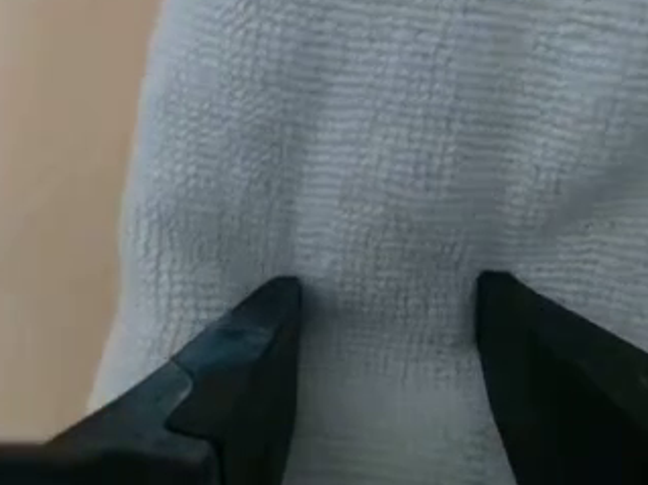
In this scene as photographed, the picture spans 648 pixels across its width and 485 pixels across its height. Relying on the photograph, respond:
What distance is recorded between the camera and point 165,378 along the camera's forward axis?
0.071 m

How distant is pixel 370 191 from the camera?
0.333ft

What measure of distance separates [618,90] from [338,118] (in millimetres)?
42

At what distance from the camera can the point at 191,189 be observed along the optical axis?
0.336 ft

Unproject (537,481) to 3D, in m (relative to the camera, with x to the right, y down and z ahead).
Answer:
(0.027, 0.031, 0.086)

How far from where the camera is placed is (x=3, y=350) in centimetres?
11.0

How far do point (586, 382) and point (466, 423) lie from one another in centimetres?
3.7

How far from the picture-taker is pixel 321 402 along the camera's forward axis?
10.8 cm

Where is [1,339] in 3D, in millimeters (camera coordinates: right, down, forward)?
(-54, 16, 110)

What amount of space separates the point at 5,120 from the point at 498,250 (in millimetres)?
82

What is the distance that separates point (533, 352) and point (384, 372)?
0.029 metres

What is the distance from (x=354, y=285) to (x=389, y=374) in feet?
0.052

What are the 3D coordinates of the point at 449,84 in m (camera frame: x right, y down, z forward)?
(0.019, -0.024, 0.098)

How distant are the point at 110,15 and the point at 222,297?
48mm

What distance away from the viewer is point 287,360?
9.5 centimetres

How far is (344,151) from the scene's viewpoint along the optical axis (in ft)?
0.334

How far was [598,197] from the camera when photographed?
0.100 metres

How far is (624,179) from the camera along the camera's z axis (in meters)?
0.099
